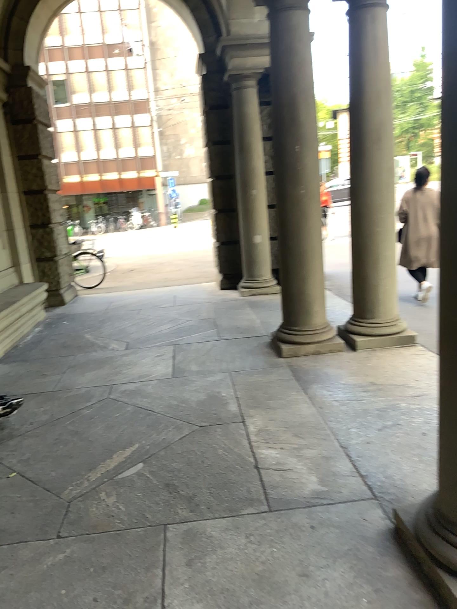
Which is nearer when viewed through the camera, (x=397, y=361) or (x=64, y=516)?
(x=64, y=516)

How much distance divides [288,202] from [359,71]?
1.23 m

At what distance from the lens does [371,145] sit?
14.6 feet

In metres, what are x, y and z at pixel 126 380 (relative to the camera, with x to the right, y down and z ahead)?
(-0.84, 0.69, 4.23)

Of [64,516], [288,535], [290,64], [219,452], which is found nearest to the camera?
[288,535]

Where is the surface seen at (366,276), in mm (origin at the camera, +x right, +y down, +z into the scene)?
(1279, -201, 4672)

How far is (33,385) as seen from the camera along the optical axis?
14.0 feet

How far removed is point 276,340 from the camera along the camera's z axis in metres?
4.64

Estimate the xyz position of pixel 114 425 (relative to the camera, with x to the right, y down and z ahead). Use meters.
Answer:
(-0.75, 0.85, 3.39)

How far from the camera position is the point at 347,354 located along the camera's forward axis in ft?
14.8

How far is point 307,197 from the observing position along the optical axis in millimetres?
4461

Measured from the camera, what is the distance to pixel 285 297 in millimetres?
4676

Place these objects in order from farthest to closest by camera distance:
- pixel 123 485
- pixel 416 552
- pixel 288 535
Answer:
pixel 123 485, pixel 288 535, pixel 416 552

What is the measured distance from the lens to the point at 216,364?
14.7 feet

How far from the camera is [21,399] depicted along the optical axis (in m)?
3.94

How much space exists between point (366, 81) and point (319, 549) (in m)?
3.72

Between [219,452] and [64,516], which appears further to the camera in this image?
[219,452]

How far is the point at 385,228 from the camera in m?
4.64

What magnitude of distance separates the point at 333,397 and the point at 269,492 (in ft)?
4.09

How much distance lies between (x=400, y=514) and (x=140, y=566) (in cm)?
109

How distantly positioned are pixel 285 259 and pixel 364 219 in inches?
31.1

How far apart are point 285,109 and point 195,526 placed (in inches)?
131
